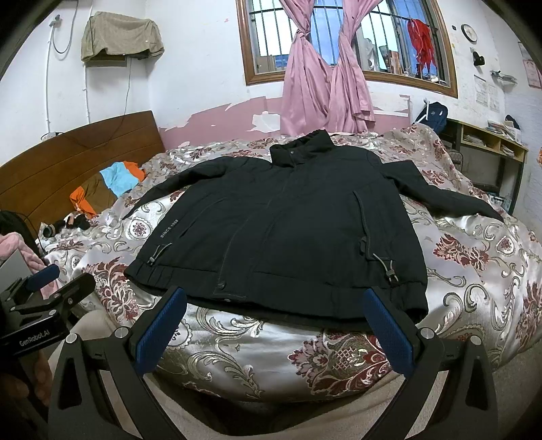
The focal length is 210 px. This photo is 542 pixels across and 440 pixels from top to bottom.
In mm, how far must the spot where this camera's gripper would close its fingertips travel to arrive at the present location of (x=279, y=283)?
115

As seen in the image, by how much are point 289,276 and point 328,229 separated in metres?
0.095

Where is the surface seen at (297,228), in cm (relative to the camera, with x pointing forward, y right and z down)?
(30.3, 3.8, 0.1)

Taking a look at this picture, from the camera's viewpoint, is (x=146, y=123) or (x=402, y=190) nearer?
(x=402, y=190)

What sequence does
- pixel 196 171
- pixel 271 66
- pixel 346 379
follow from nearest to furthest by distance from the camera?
pixel 346 379 < pixel 196 171 < pixel 271 66

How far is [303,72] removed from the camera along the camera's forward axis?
1.128 m

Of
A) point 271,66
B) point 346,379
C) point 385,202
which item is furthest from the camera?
point 271,66

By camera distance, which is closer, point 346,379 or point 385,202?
point 346,379

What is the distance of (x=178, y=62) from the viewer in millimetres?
1181

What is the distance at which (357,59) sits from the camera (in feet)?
3.412

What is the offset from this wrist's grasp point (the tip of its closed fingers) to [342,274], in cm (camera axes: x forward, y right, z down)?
(11.0, 8.5, 1.9)

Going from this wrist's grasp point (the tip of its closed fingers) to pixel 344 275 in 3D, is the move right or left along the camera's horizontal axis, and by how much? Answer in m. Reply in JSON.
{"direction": "right", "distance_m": 0.086}

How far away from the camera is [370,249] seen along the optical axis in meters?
0.266

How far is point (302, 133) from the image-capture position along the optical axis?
1381 mm

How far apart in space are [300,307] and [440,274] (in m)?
0.210

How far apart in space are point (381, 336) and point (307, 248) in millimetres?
189

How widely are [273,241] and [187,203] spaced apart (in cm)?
27.6

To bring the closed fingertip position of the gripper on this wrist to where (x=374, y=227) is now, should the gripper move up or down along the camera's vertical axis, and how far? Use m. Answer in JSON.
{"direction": "up", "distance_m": 0.038}

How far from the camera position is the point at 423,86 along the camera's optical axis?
0.996 m

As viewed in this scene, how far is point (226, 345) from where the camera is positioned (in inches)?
9.93

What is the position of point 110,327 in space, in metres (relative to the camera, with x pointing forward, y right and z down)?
(0.250, -0.279, 0.172)

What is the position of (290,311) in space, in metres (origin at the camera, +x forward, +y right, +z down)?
(0.223, 0.022, 0.094)

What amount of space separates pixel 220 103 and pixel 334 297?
5.342 feet

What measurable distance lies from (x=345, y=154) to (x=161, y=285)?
61.3 centimetres

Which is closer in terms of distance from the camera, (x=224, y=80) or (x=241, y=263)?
(x=241, y=263)

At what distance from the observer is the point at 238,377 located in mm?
234

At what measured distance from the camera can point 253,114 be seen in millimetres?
1406
